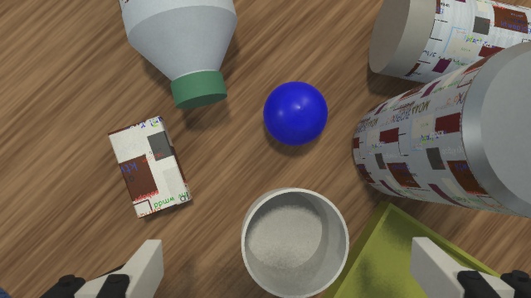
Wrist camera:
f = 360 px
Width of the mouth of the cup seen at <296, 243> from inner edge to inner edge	5.5 centimetres
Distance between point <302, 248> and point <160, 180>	10.1 centimetres
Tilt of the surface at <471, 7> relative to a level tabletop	20 deg
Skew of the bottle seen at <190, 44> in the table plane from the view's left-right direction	76 deg
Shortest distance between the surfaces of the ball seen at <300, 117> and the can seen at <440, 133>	2.4 centimetres
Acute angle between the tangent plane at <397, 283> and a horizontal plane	0 deg
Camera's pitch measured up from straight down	6 deg
